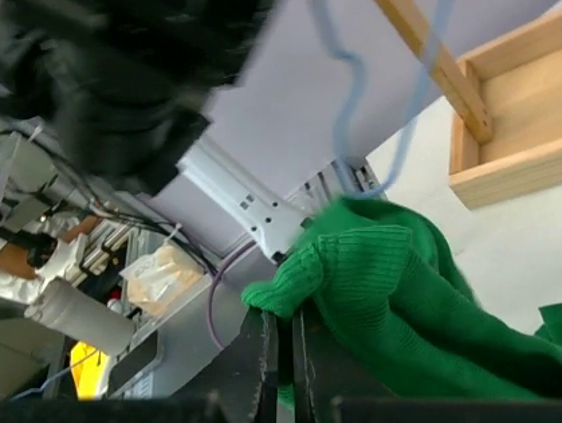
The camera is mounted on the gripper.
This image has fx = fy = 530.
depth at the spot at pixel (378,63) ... 81.5 cm
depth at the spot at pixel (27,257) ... 142.1 cm
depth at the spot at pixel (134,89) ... 21.3 cm
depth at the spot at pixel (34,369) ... 305.6 cm
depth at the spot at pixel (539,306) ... 50.0 cm
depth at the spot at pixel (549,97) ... 64.2 cm
